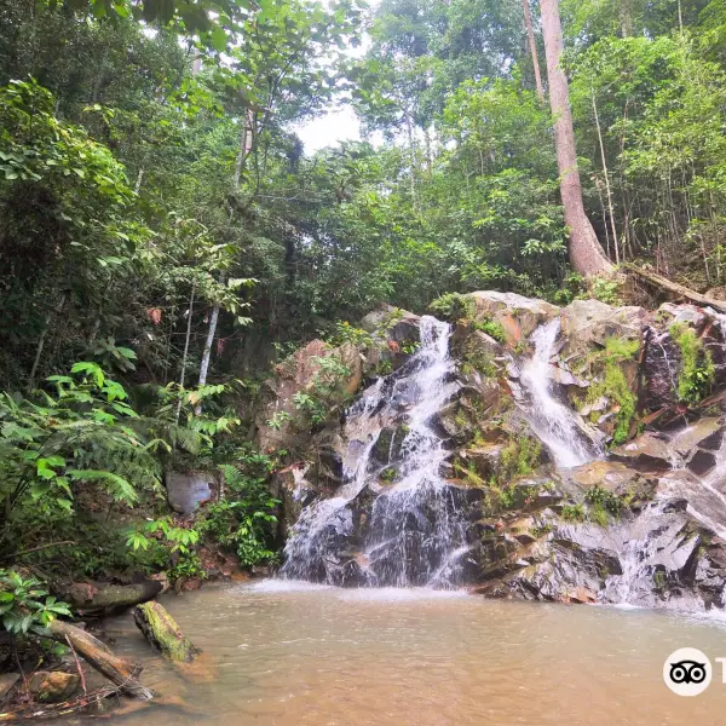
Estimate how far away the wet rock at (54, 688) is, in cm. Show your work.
Endpoints: (28, 686), (80, 686)
Physical size ~ 33.7 cm
Size in the image = 80 - 28 = 52 px
Focal length ~ 520 px
Distance from the camera = focal length * physical size / size in the image = 520 * 33.7 / 52 = 337.0 cm
